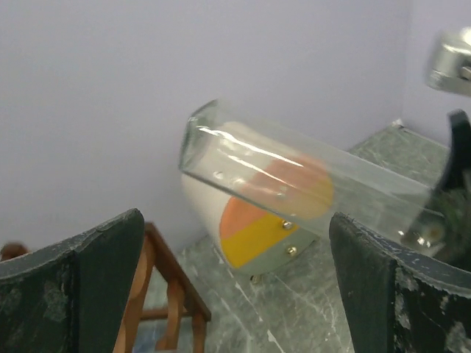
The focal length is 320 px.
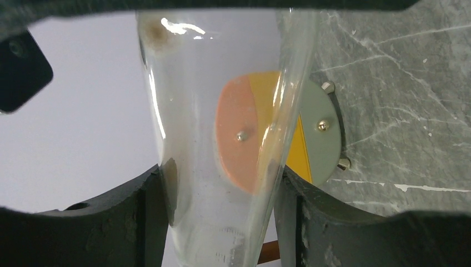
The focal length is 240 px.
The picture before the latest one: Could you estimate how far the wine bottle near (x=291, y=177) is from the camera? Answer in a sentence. The wine bottle near (x=291, y=177) appears at a camera distance of 22.5 cm.
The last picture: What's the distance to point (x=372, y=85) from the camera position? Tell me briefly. Looking through the camera, point (x=372, y=85) is about 38.3 cm away.
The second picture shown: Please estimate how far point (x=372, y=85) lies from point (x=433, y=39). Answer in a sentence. Measured in 3D, the distance from point (x=372, y=85) to point (x=433, y=39) is 10.5 cm.
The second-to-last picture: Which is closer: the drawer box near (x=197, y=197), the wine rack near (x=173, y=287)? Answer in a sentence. Of the drawer box near (x=197, y=197) and the wine rack near (x=173, y=287), the shallower in depth is the wine rack.
